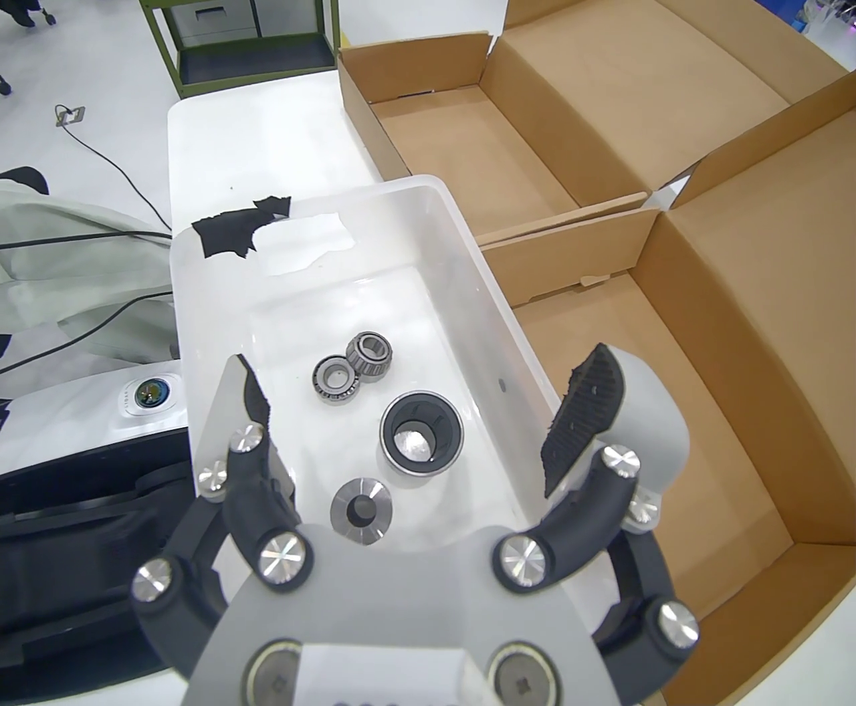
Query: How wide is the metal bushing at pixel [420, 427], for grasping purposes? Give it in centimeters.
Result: 5.1
